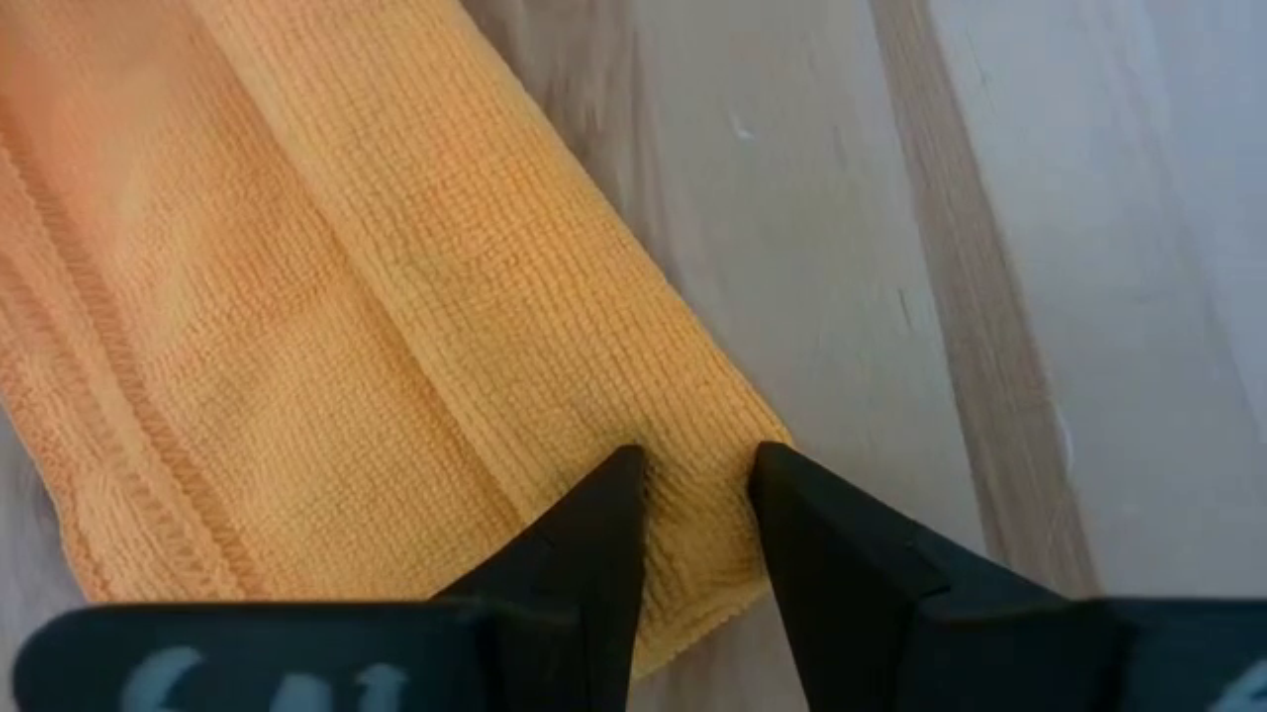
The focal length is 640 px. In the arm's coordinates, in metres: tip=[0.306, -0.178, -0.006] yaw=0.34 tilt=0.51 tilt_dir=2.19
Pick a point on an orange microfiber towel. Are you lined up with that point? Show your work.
Orange microfiber towel: pixel (349, 329)
Spot straight below the gripper: (698, 474)
Gap right in the picture ≈ -0.063 m
Gap up in the picture ≈ 0.026 m
Picture right, in the arm's axes = (cos(yaw), sin(yaw)) = (cos(0.34), sin(0.34)) = (0.943, 0.333)
Picture up, in the arm's axes = (-sin(yaw), cos(yaw)) = (-0.333, 0.943)
Move = gap right × picture right + gap up × picture up = -0.063 × (0.943, 0.333) + 0.026 × (-0.333, 0.943) = (-0.068, 0.004) m
New position = tip + move = (0.306, -0.178) + (-0.068, 0.004) = (0.238, -0.174) m
Length of the move = √((-0.068)² + 0.004²) = 0.068 m
Lined up (within 0.02 m)? 0.068 ≥ 0.02, so no
